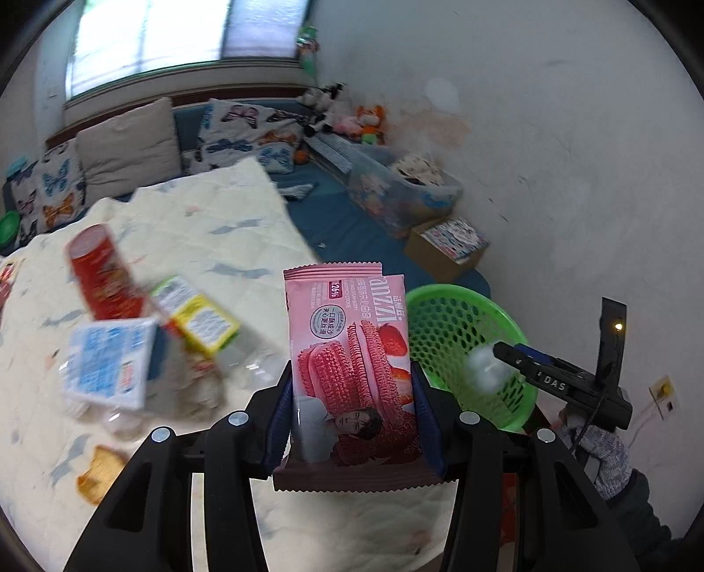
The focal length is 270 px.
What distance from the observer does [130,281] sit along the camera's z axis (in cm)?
21.8

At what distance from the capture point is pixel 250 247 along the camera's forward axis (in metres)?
0.364

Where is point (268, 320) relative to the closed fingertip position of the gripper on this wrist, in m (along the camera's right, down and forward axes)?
(-0.092, -0.012, 0.160)

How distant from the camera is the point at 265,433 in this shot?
0.072 metres

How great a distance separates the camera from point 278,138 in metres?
1.282

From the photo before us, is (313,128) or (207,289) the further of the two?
(313,128)

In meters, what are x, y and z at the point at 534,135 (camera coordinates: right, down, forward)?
(0.614, -0.549, 0.628)

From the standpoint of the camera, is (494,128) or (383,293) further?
(494,128)

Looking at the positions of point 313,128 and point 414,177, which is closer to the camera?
point 414,177

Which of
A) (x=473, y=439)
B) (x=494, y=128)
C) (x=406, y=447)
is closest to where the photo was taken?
(x=473, y=439)

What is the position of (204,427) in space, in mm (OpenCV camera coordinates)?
(-130, 114, 197)

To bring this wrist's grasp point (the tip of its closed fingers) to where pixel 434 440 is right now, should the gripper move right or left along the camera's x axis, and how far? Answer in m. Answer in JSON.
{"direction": "right", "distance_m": 0.026}

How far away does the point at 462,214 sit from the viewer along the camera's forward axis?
1012 mm

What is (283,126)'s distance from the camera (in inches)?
50.08

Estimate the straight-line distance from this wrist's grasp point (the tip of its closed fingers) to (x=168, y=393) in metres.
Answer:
0.129

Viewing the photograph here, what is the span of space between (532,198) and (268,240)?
0.858 m

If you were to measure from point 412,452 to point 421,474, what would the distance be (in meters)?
0.010

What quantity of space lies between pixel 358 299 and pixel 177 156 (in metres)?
1.558

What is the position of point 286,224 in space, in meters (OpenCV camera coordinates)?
(-0.105, -0.122, 0.421)

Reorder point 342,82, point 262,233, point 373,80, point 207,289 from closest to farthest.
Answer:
1. point 207,289
2. point 262,233
3. point 373,80
4. point 342,82

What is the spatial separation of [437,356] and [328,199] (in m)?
0.855

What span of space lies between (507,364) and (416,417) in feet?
0.731

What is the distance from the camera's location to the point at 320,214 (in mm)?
1028

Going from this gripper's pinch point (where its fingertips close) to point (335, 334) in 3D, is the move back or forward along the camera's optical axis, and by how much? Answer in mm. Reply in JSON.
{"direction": "back", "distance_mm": 25}

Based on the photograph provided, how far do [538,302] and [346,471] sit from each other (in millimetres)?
991

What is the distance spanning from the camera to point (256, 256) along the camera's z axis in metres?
0.356

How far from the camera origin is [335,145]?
4.130ft
